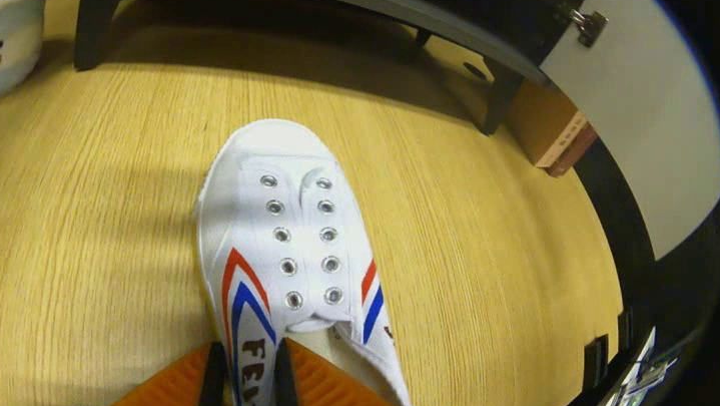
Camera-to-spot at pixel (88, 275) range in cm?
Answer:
11.9
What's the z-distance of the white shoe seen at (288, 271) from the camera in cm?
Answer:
14.6
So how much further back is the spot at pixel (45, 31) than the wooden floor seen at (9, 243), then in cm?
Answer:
8.3
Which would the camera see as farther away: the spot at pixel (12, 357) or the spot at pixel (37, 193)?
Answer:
spot at pixel (37, 193)
